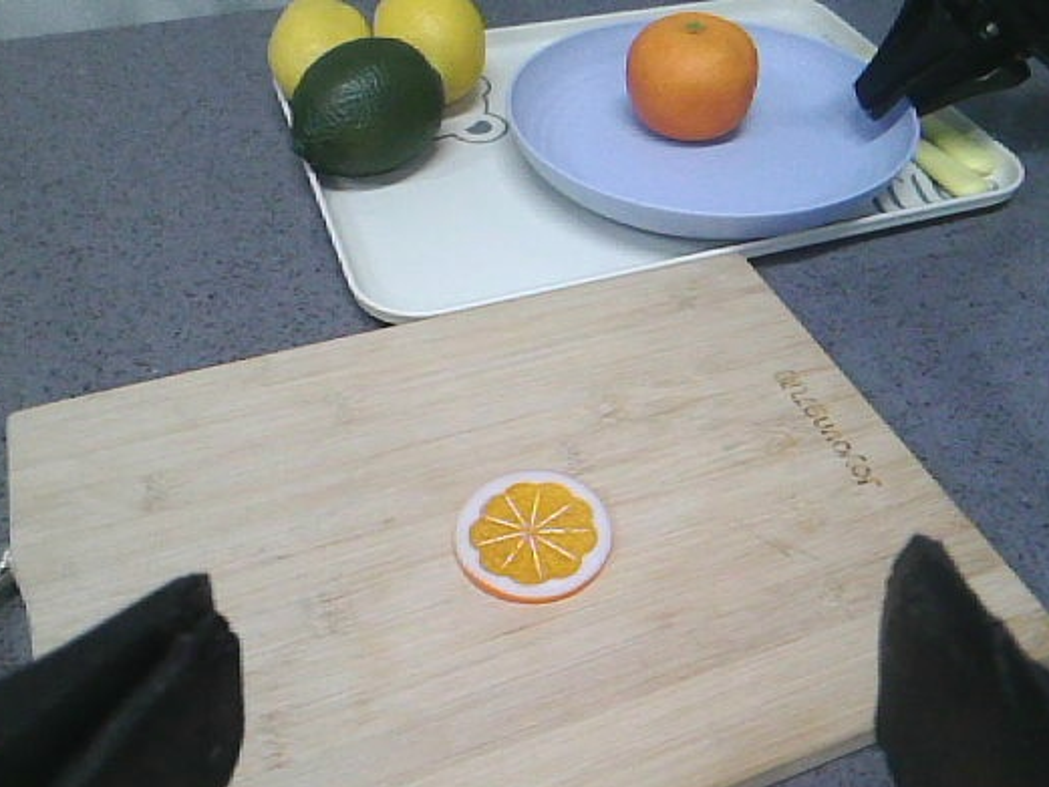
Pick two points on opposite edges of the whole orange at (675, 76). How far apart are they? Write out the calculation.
Actual size ≈ 7.0 cm
Edge pixels: (627, 76), (756, 76)
Apparent size = 756 - 627 = 129 px
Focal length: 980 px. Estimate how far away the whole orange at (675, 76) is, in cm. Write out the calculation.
Depth = focal length * actual size / apparent size = 980 * 7.0 / 129 = 53.2 cm
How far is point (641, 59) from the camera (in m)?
0.54
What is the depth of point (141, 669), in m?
0.09
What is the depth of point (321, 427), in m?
0.39
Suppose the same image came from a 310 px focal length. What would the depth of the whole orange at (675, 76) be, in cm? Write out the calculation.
Depth = focal length * actual size / apparent size = 310 * 7.0 / 129 = 16.8 cm
